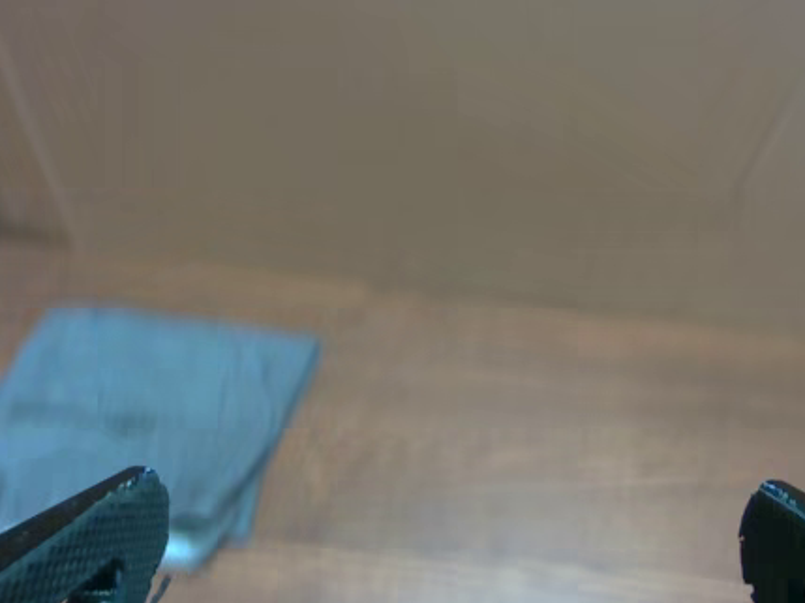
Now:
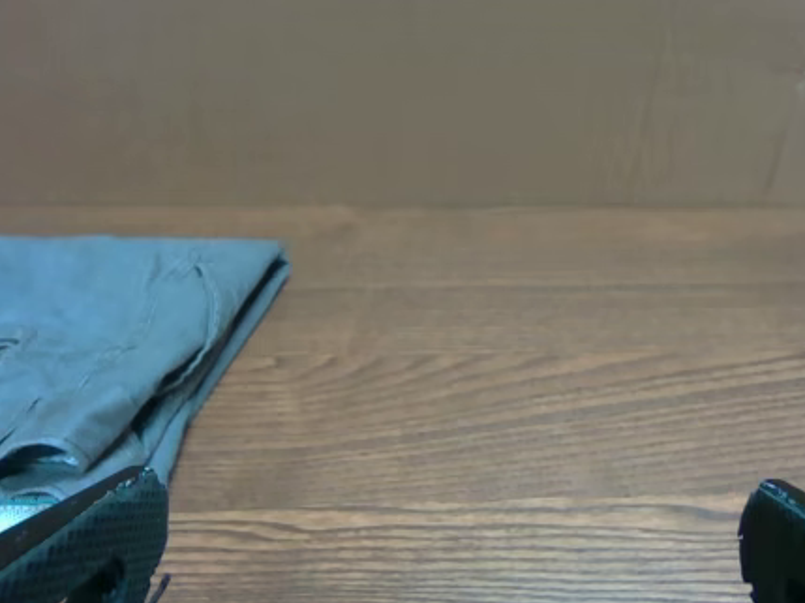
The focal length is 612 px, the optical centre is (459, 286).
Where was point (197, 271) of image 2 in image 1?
[264, 367]
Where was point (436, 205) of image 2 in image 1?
[428, 288]
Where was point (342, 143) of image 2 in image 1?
[364, 242]
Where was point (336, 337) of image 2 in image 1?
[349, 417]
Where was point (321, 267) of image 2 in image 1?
[341, 348]
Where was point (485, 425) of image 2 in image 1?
[435, 500]
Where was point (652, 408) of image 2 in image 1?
[538, 498]
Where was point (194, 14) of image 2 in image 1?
[265, 152]
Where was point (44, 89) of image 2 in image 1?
[147, 184]
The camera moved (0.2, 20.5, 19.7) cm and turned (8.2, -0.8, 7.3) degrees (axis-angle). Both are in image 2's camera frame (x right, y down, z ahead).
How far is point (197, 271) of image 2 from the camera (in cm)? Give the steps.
In image 1: (264, 367)
Lens distortion: small
Corrected for the turn = (264, 367) rotated by (-8.2, 0.8, -7.3) degrees = (285, 482)
Parallax in y = 482 - 271 = 211 px
Pixels from centre = 482 - 286 = 196 px
Depth = (focal length × move down - pixels from centre × move ahead) / parallax = (612 × 20.5 - 196 × 19.7) / 211 = (12546 - 3861.2) / 211 = 8684.8 / 211 = 41.2 cm
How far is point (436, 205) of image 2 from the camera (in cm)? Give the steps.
In image 1: (428, 288)
Lens distortion: small
Corrected for the turn = (428, 288) rotated by (-8.2, 0.8, -7.3) degrees = (442, 379)
Parallax in y = 379 - 205 = 174 px
Pixels from centre = 379 - 286 = 93 px
Depth = (focal length × move down - pixels from centre × move ahead) / parallax = (612 × 20.5 - 93 × 19.7) / 174 = (12546 - 1832.1) / 174 = 10713.9 / 174 = 61.6 cm
